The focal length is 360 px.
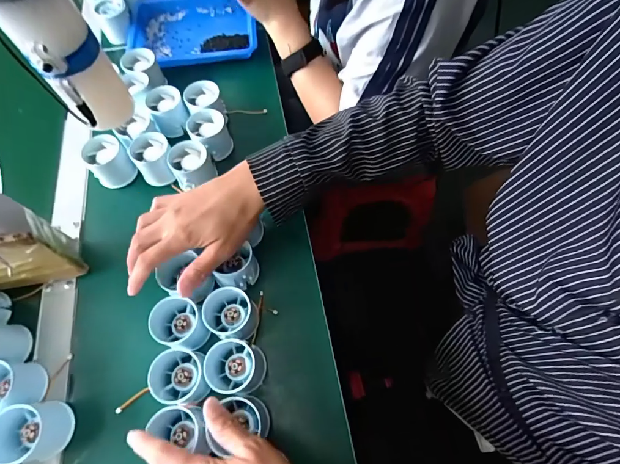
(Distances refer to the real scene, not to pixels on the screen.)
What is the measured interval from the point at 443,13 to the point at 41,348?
607mm

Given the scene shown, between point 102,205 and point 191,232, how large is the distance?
0.730 feet

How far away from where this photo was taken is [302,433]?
0.39 metres

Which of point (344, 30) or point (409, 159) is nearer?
point (409, 159)

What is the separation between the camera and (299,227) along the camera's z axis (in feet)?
1.59

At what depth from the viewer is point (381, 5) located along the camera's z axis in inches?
16.13

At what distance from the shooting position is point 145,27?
66.4cm

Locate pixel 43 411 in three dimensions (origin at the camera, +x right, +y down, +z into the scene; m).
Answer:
(-0.286, 0.192, 0.381)

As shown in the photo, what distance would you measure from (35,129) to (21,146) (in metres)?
0.04

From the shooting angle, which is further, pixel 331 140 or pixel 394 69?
pixel 394 69

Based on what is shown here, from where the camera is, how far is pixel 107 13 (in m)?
0.62

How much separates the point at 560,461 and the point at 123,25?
0.91 m

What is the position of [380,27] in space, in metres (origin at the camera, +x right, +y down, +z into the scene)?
(0.084, -0.242, 0.421)

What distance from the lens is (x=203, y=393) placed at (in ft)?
1.25

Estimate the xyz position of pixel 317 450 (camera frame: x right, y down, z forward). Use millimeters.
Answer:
(8, 240, 390)

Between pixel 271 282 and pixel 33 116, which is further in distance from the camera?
pixel 33 116

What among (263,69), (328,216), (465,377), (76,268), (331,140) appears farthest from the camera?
(328,216)

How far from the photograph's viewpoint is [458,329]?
1.703ft

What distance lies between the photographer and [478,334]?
49.0 cm

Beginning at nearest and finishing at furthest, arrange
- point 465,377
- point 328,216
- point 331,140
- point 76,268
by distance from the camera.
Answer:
point 331,140 → point 76,268 → point 465,377 → point 328,216

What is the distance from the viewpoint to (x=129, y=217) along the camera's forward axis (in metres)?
0.52

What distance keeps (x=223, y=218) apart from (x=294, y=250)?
131mm

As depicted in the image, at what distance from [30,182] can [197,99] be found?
1.316 ft
